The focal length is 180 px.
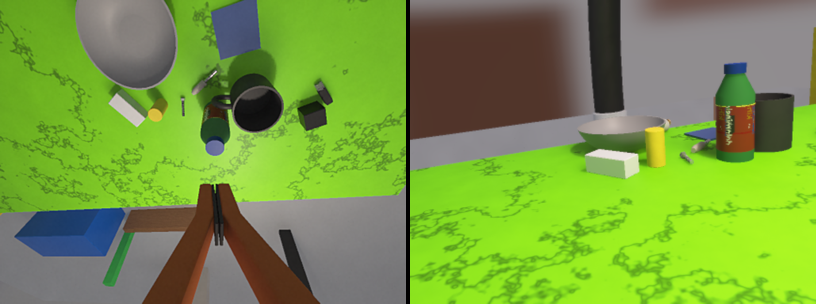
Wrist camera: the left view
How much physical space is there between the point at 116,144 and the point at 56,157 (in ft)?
0.651

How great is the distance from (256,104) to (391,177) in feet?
1.384

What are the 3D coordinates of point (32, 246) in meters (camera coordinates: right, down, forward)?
(-1.374, 0.766, 1.445)

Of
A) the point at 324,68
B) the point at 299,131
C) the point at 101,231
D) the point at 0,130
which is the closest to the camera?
the point at 324,68

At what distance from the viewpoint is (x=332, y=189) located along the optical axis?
0.504 m

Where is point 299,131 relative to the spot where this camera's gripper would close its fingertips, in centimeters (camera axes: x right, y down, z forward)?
(20.9, -7.2, 28.7)

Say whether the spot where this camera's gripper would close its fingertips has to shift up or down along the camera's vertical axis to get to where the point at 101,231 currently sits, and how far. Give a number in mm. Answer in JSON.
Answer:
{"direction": "down", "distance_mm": 618}

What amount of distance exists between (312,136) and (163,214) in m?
1.508

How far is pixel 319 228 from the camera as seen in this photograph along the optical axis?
1.739 m

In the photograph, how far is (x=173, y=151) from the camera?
1.507ft

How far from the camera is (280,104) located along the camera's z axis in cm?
29.8

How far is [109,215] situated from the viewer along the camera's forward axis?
5.095 feet

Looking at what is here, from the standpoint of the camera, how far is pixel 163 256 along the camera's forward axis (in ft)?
7.688

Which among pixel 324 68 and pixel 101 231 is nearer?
pixel 324 68

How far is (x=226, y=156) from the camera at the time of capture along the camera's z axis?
457 mm

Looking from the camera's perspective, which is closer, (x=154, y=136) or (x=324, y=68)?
(x=324, y=68)

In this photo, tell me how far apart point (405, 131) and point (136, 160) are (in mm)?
628

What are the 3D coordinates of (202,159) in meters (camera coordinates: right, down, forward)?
(-0.003, 0.020, 0.469)

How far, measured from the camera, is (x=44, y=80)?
1.212 feet

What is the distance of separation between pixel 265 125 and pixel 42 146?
562 millimetres

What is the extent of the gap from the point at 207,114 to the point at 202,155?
15.4 cm

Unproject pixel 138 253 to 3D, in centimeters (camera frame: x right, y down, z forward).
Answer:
(-84.3, 133.0, 233.4)

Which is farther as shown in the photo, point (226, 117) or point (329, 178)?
point (329, 178)

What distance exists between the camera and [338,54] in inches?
12.16

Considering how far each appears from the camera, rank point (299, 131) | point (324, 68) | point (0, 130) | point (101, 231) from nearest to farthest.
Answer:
point (324, 68), point (299, 131), point (0, 130), point (101, 231)

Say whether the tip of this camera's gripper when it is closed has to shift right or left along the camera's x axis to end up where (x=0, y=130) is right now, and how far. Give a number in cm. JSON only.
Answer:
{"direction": "left", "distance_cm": 52.1}

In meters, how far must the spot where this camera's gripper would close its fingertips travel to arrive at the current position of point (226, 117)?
0.231
